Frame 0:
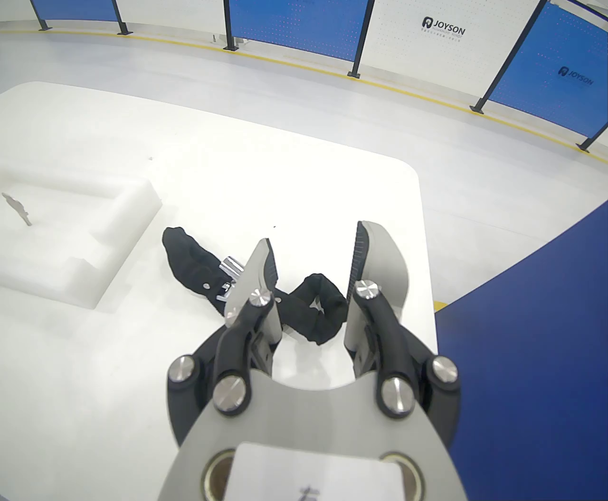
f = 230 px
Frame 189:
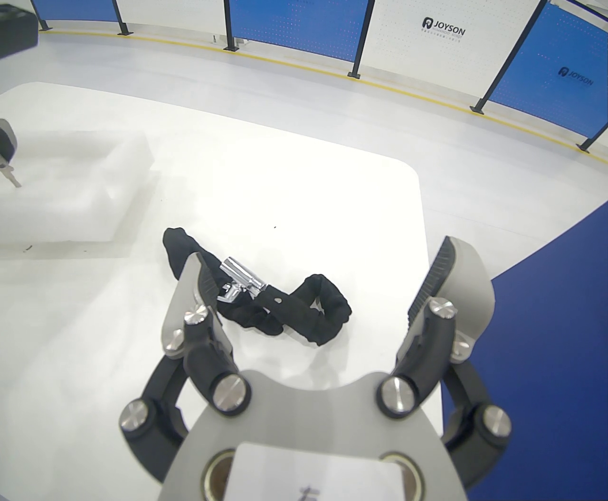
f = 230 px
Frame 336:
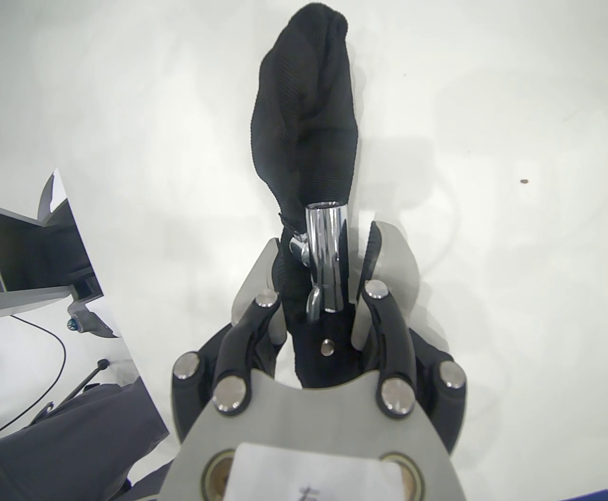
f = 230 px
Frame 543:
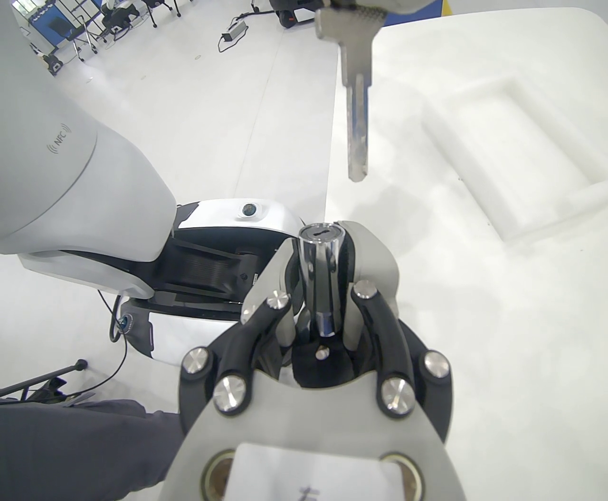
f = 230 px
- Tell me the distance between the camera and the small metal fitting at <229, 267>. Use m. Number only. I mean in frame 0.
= 0.23
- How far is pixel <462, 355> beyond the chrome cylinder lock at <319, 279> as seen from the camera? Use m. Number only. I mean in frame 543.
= 0.15
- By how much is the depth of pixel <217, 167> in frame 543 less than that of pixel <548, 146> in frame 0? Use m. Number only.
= 0.84
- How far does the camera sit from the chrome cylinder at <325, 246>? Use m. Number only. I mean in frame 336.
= 0.11
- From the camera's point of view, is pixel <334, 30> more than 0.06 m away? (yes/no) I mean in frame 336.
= yes
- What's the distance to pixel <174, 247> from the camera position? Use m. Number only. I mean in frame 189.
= 0.24
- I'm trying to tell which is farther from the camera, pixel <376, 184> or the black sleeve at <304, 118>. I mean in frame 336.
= pixel <376, 184>
